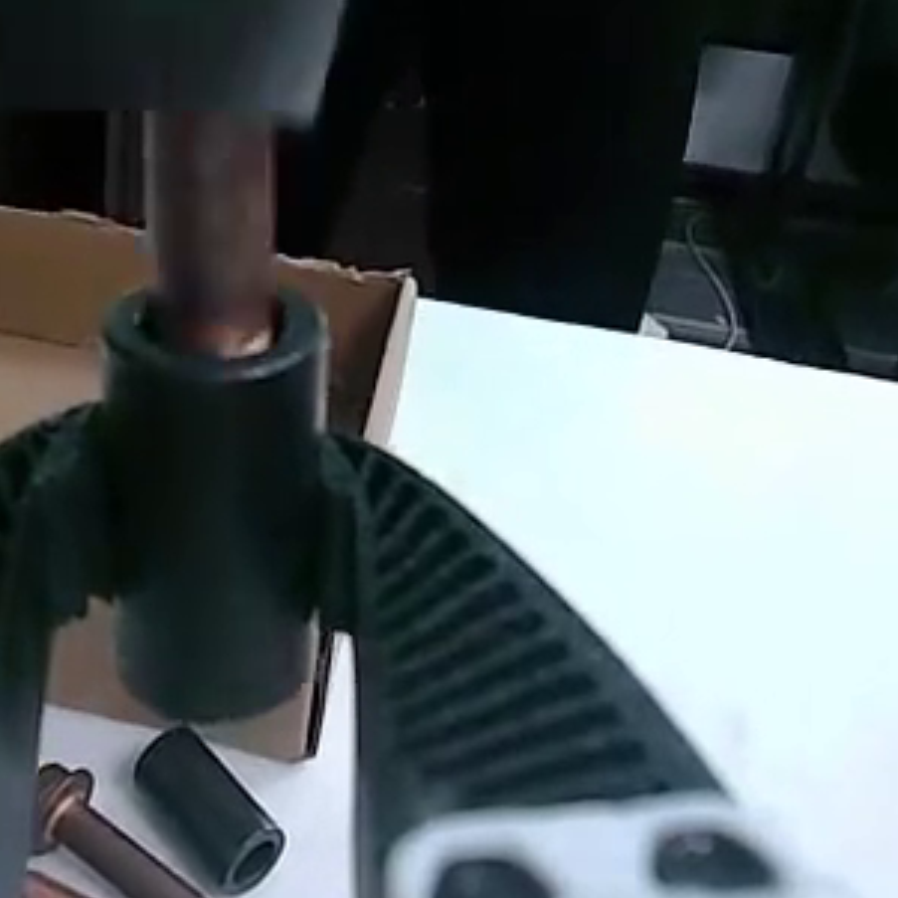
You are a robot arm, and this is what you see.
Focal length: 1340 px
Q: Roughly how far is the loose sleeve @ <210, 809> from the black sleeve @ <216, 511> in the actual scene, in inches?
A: Roughly 7.8 in.
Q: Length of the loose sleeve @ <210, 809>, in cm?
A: Roughly 3.7 cm.
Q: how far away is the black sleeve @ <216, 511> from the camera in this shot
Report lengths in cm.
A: Roughly 12.1 cm.
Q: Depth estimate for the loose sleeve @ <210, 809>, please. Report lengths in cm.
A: Roughly 29.3 cm.
